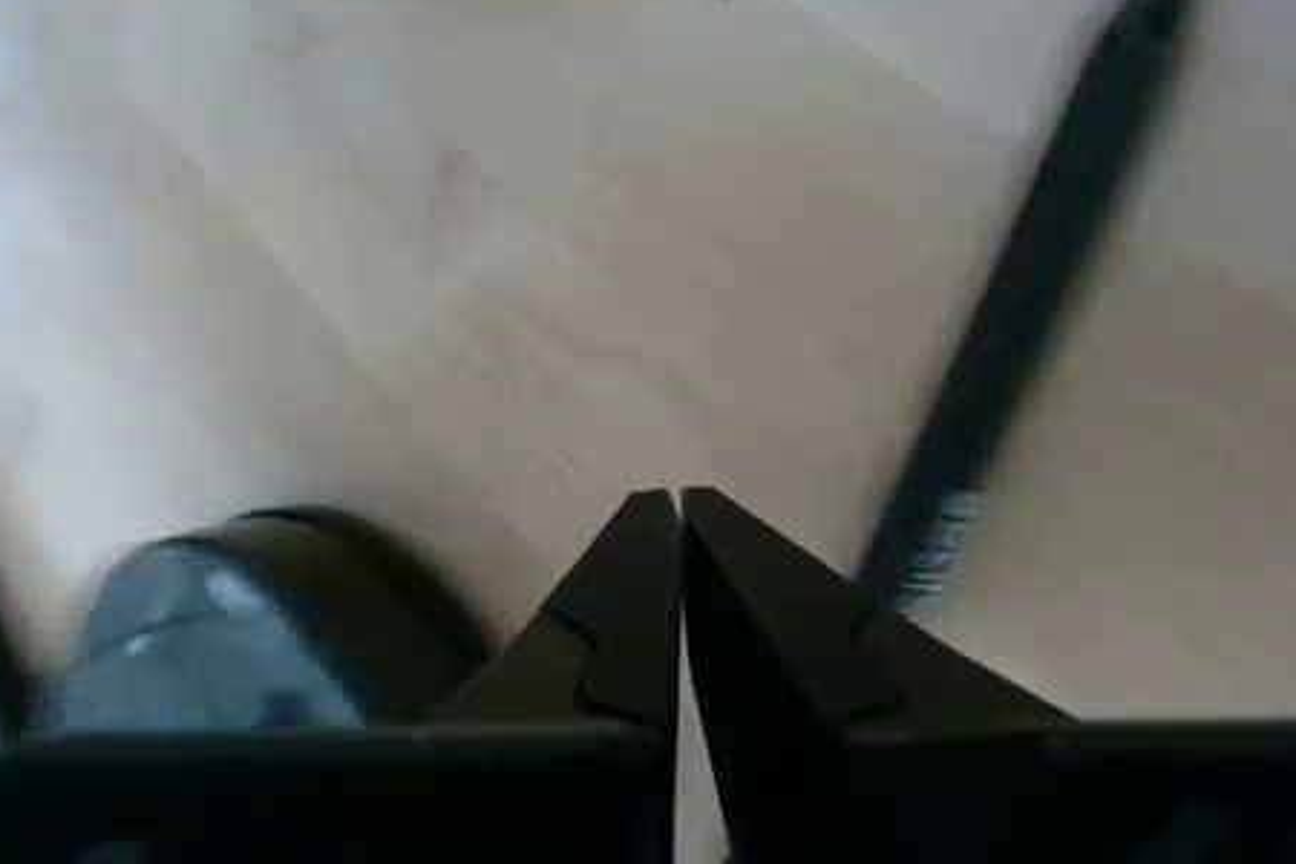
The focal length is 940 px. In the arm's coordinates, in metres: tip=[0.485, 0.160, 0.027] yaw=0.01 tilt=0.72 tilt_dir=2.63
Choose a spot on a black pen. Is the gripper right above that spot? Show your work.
Black pen: pixel (1133, 59)
Where the gripper would land: (773, 489)
Error right in the image ≈ 0.044 m
Error up in the image ≈ 0.052 m
Image right, in the arm's axes = (cos(yaw), sin(yaw)) = (cos(0.01), sin(0.01)) = (1.000, 0.010)
Image up, in the arm's axes = (-sin(yaw), cos(yaw)) = (-0.010, 1.000)
Move = error right * image right + error up * image up = 0.044 * (1.000, 0.010) + 0.052 * (-0.010, 1.000) = (0.043, 0.052) m
New position = tip + move = (0.485, 0.160) + (0.043, 0.052) = (0.528, 0.212) m
Distance to move = sqrt(0.043^2 + 0.052^2) = 0.067 m
Lined up (within 0.02 m)? 0.067 >= 0.02, so no
